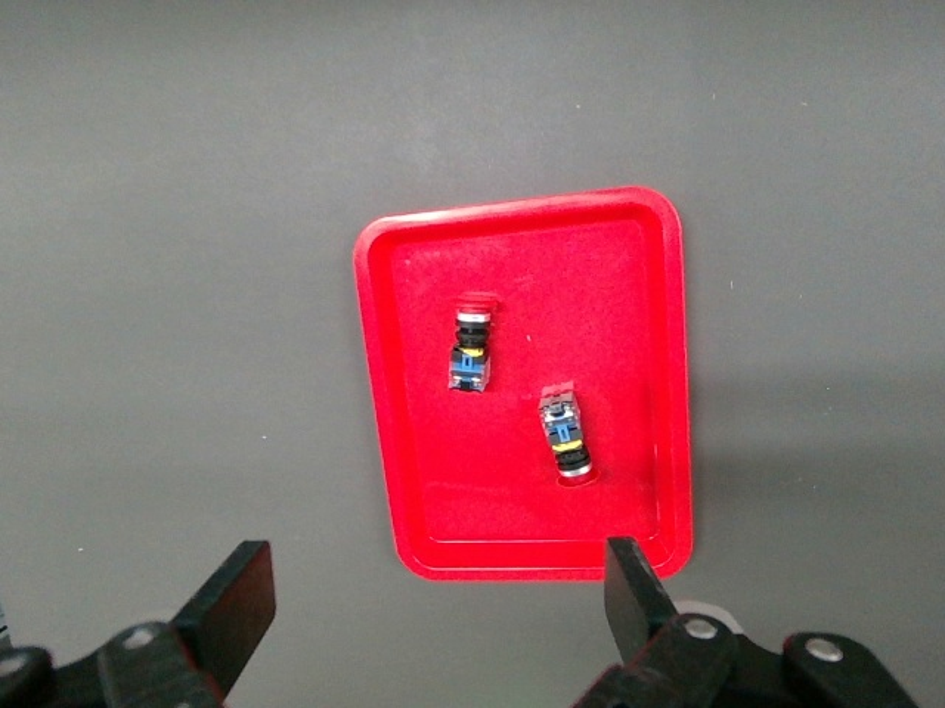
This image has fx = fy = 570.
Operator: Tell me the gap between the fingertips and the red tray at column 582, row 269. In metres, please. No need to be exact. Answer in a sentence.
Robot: The distance separating the red tray at column 582, row 269 from the fingertips is 0.36 metres.
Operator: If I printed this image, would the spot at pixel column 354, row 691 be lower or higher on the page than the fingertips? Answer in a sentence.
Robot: In the image, the spot at pixel column 354, row 691 appears lower than the fingertips.
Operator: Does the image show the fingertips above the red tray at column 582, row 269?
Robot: No.
